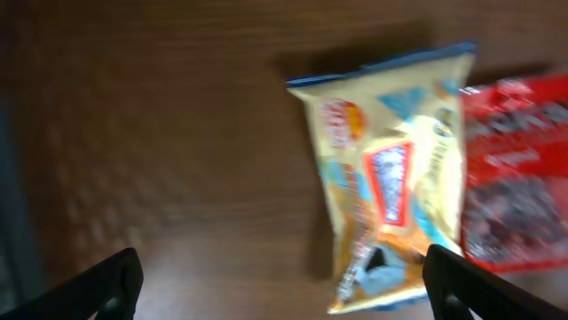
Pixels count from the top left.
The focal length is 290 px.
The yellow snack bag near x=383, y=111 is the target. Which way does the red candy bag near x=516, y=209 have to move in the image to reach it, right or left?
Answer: left
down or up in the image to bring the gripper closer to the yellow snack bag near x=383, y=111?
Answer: up
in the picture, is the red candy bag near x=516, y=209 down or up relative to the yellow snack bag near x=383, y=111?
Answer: down
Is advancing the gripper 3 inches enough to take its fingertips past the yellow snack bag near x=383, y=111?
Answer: no
